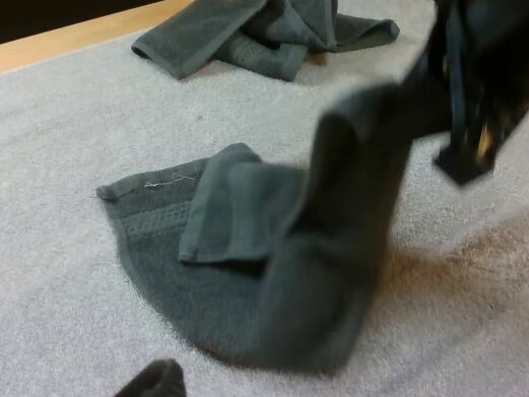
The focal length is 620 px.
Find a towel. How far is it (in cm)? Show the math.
Position in the image: (265, 36)
Endpoints: (132, 48), (397, 26)
Apparent size = √((397 − 132)² + (48 − 26)²) = 266 px
Real size ≈ 28.9 cm
Depth = focal length × real size / apparent size = 620 × 28.9 / 266 = 67.4 cm
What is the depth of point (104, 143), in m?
0.547
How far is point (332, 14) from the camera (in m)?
0.673
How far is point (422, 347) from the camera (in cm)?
44.0
